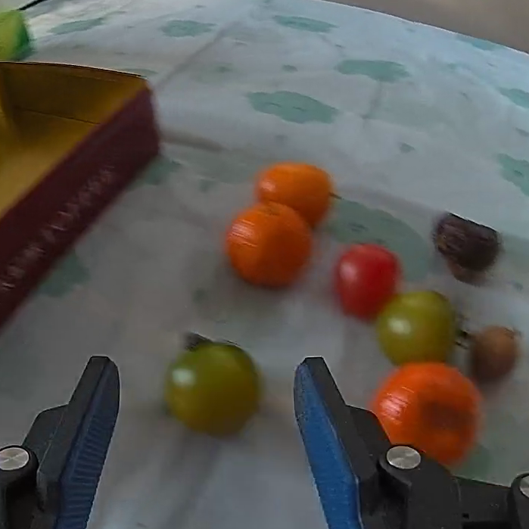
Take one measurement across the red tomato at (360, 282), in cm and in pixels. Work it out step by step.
Real size ≈ 3.3 cm
Endpoints: (339, 306), (389, 251)
Size in the image = √((389 − 339)² + (306 − 251)²) = 74 px
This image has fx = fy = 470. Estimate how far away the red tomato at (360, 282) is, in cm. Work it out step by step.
Depth = focal length × real size ÷ size in the image = 470 × 3.3 ÷ 74 = 21.0 cm
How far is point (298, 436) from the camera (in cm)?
17.1
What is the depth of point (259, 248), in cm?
20.6
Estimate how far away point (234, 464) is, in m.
0.166
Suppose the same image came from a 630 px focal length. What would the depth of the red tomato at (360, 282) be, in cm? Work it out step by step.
Depth = focal length × real size ÷ size in the image = 630 × 3.3 ÷ 74 = 28.1 cm
